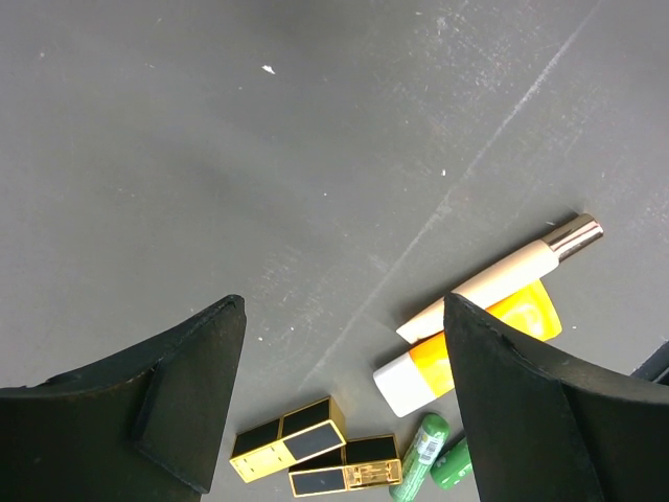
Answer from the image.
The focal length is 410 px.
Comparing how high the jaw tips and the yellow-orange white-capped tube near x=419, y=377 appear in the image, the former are higher.
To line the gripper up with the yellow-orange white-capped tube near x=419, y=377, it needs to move 48 mm right.
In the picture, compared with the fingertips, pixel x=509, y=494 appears lower.
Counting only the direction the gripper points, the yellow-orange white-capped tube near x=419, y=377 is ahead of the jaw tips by 21 mm.
